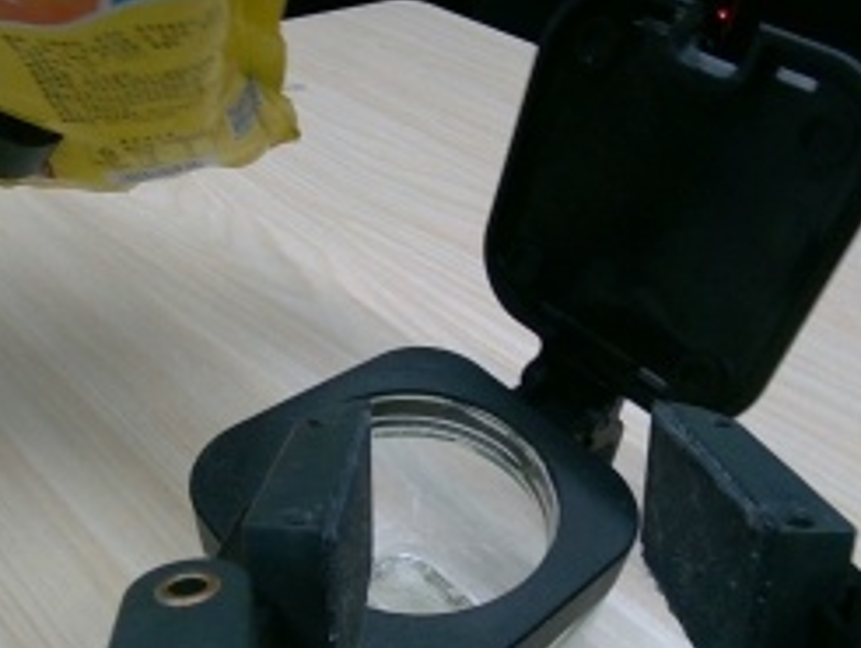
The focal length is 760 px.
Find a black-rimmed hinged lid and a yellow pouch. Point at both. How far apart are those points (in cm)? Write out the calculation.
Black-rimmed hinged lid: at (698, 162), depth ≈ 14.2 cm
Yellow pouch: at (141, 71), depth ≈ 18.3 cm
Gap in the image plane ≈ 12.6 cm
Depth gap = 18.3 - 14.2 = 4.1 cm
Distance = √(gap in the image plane² + depth gap²) = √(12.6² + 4.1²) = 13.3 cm
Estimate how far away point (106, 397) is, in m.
0.278
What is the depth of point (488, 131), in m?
0.479
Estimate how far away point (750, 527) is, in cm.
7.4
